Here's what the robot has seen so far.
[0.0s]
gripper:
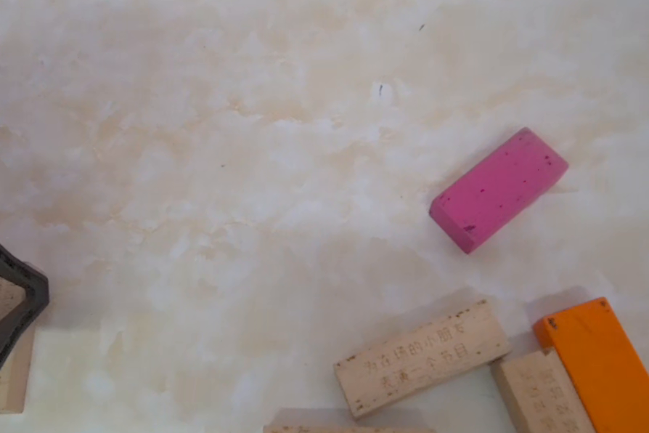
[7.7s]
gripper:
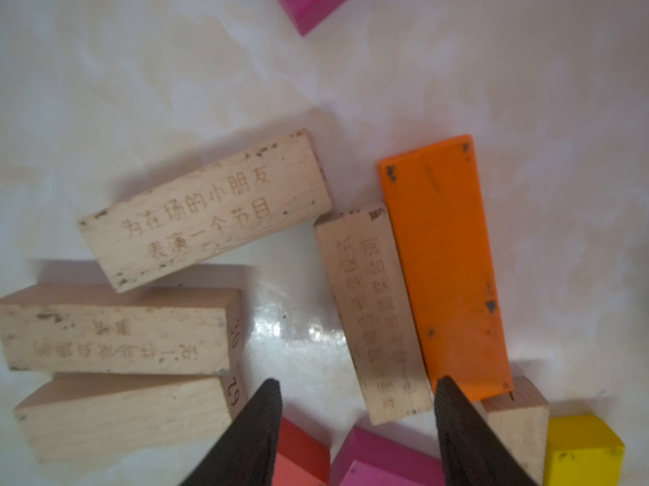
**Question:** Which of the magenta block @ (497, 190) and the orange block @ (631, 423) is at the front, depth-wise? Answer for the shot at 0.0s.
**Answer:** The orange block.

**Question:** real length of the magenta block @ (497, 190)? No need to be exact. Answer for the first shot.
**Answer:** 64 mm.

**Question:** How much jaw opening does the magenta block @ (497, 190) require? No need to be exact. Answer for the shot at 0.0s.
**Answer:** 30 mm.

